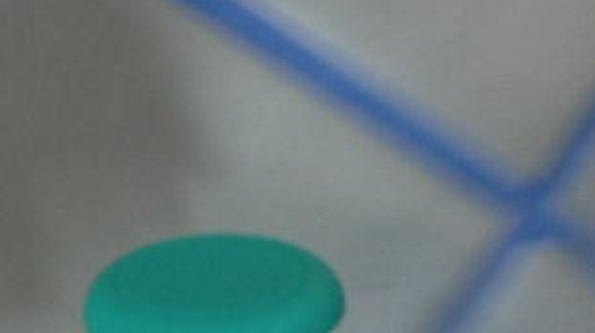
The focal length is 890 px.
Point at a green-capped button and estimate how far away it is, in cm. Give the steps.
Pixel: (205, 310)
Endpoints: (85, 313), (341, 313)
Apparent size = 341 - 85 = 256 px
Actual size ≈ 4.1 cm
Depth = focal length · actual size / apparent size = 890 · 4.1 / 256 = 14.3 cm
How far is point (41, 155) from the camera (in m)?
0.217
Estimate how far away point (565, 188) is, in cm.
25.2
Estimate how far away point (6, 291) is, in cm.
22.2
